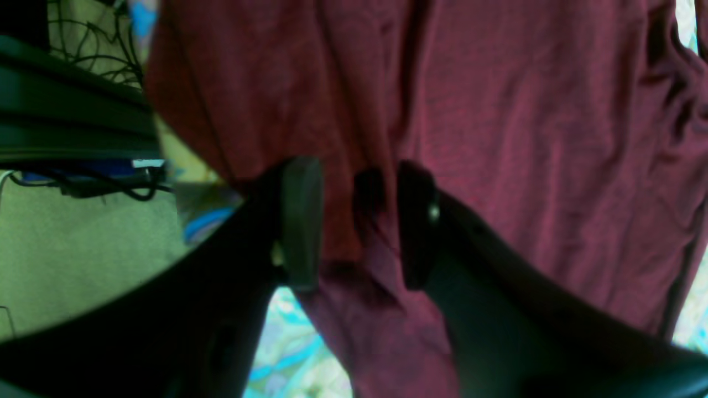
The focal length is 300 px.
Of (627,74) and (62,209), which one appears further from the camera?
(62,209)

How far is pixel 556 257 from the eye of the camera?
16.3 cm

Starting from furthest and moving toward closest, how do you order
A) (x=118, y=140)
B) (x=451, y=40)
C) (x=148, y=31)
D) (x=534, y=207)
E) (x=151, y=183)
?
(x=151, y=183) → (x=118, y=140) → (x=534, y=207) → (x=451, y=40) → (x=148, y=31)

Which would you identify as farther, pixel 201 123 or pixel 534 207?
pixel 534 207

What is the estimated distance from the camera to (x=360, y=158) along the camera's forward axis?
0.124 metres

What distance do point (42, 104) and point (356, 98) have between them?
0.631 feet

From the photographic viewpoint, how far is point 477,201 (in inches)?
5.79

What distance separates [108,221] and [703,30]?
101.5 cm

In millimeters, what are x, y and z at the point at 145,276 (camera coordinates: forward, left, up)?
(789, 544, -199)

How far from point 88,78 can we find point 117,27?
64.4 cm

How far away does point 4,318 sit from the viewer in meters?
0.730

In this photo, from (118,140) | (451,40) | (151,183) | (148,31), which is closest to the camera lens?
(148,31)

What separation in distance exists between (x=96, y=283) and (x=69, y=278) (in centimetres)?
6.0

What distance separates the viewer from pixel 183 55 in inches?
4.27

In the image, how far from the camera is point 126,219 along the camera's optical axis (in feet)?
2.479

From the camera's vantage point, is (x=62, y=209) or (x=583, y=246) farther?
(x=62, y=209)

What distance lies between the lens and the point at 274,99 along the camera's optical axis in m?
0.117

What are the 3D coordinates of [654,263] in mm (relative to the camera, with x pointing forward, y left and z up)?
(187, -188, -40)

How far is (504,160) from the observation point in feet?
0.484

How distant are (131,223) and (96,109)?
66.7cm

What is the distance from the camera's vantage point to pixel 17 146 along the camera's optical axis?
0.157 meters

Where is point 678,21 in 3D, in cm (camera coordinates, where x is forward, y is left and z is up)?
(17.8, -19.6, 10.8)

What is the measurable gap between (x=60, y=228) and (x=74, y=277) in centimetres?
12.9
